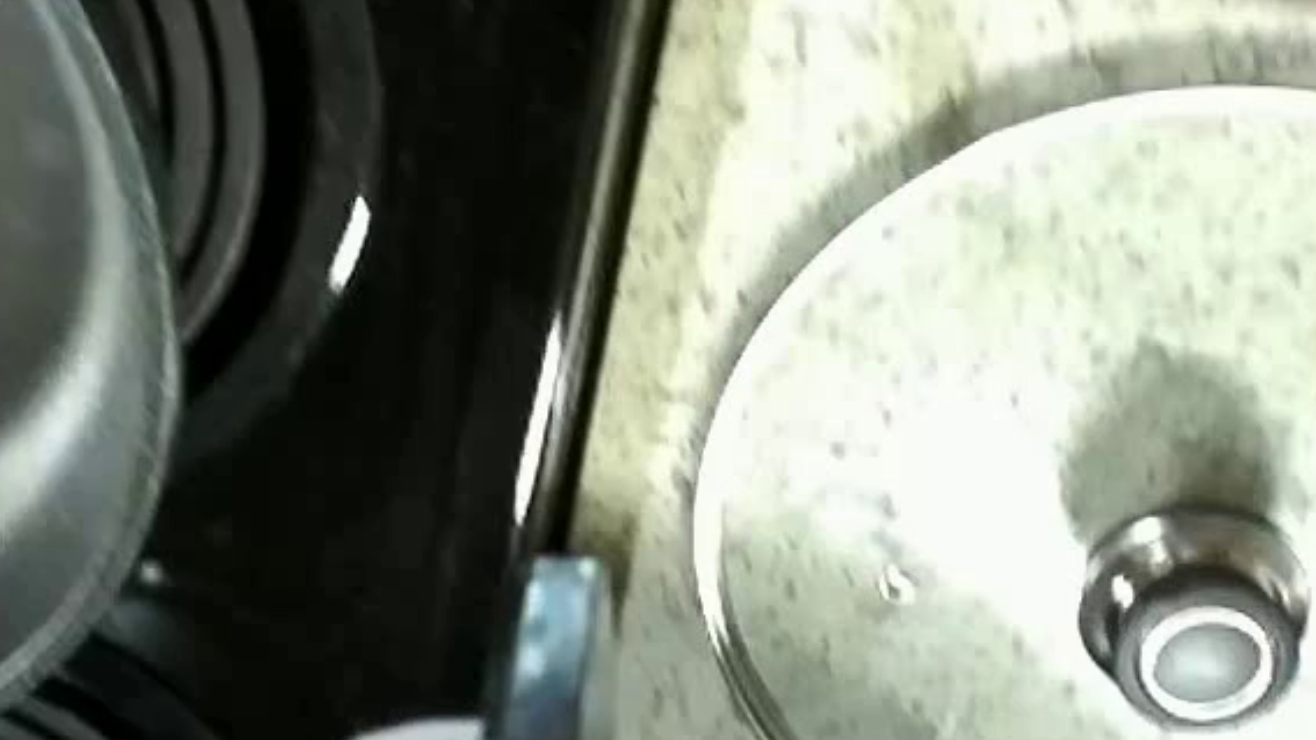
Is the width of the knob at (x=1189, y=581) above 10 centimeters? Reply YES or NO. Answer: NO
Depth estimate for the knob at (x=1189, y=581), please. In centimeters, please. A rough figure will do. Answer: approx. 42 centimeters
